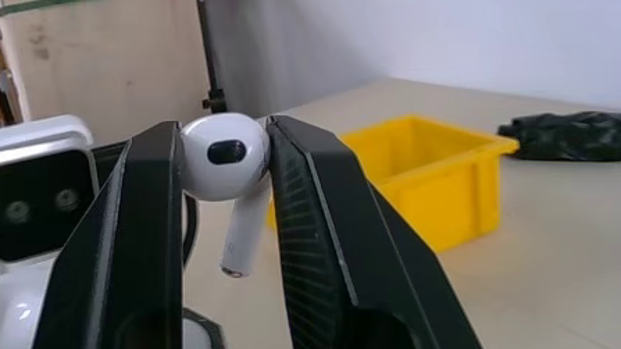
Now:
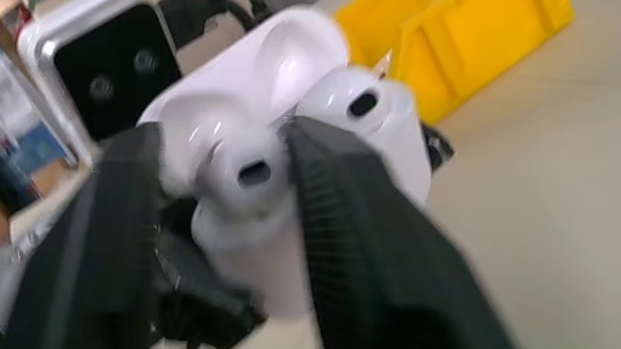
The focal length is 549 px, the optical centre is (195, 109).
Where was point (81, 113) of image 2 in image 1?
moved
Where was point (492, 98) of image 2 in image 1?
hidden
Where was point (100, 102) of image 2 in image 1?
moved
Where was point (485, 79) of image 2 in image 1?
hidden
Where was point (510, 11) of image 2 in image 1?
[452, 206]
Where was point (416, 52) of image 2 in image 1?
hidden
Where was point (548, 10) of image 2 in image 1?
[481, 215]
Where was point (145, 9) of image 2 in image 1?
moved
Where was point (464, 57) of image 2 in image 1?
hidden
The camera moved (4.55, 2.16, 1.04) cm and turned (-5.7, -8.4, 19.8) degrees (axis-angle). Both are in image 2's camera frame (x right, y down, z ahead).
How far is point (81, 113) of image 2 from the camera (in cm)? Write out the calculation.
Same point in image 1: it moved, so can't triangulate
Depth by eye ≈ 18.3 cm
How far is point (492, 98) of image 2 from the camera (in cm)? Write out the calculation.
Same point in image 1: hidden, so can't triangulate
Depth by eye ≈ 37.4 cm
